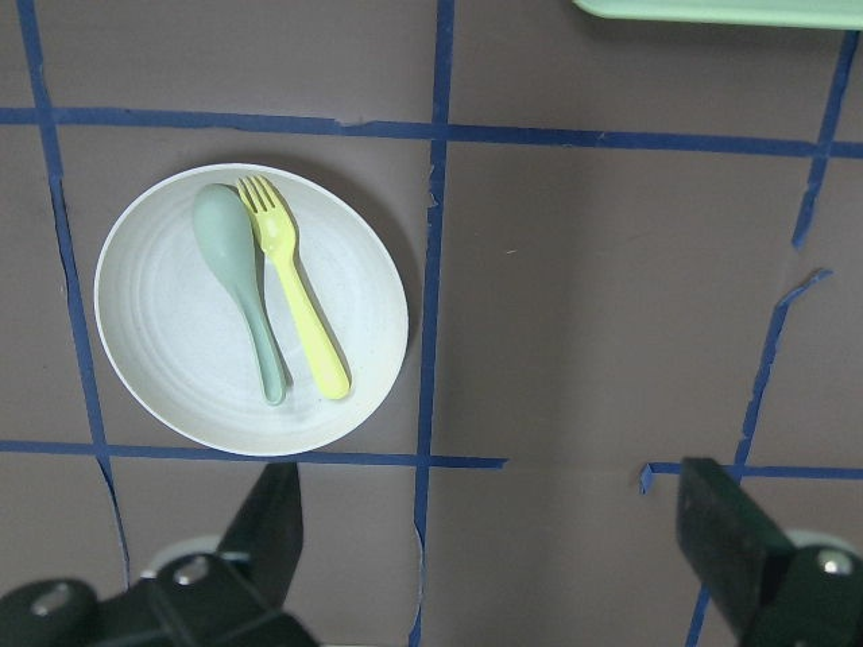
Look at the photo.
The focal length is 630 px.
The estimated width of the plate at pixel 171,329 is 19.6 centimetres.
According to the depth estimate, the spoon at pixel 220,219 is 38.4 centimetres from the camera.
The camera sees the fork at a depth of 39.8 centimetres.
